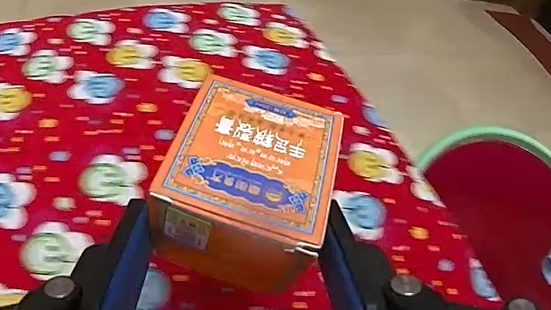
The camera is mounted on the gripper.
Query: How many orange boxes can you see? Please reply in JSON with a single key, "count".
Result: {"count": 1}
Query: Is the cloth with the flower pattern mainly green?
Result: No, it's mainly red.
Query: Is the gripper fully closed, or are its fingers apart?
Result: Open, with its fingers apart.
